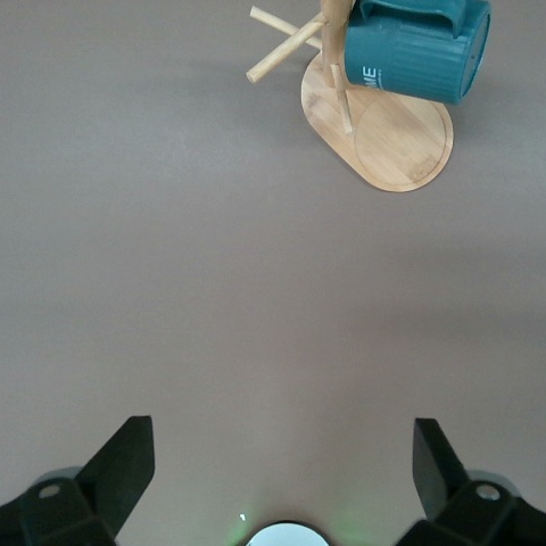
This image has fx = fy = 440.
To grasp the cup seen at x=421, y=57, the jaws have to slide right.
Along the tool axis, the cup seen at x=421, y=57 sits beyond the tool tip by 19 centimetres.
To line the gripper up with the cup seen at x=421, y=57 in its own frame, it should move 9 centimetres to the right and 22 centimetres up.
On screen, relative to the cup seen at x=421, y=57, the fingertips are lower.
